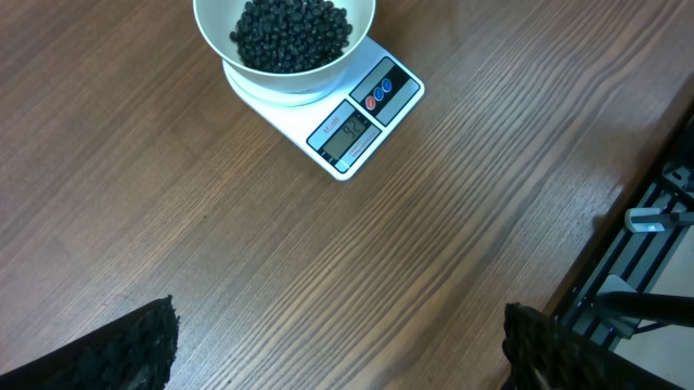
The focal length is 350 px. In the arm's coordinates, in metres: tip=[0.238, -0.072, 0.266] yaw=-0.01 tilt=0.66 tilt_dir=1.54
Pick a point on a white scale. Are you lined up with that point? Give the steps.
White scale: at (338, 119)
Going straight down, the gripper lands at: (342, 282)
Offset right in the picture ≈ -0.007 m
Offset up in the picture ≈ 0.174 m
Picture right, in the arm's axes = (cos(yaw), sin(yaw)) = (cos(-0.01), sin(-0.01)) = (1.000, -0.010)
Picture up, in the arm's axes = (-sin(yaw), cos(yaw)) = (0.010, 1.000)
Move = offset right * picture right + offset up * picture up = -0.007 * (1.000, -0.010) + 0.174 * (0.010, 1.000) = (-0.005, 0.174) m
New position = tip + move = (0.238, -0.072) + (-0.005, 0.174) = (0.233, 0.102) m
Distance to move = sqrt((-0.005)^2 + 0.174^2) = 0.174 m
Lined up (within 0.02 m)? 0.174 >= 0.02, so no
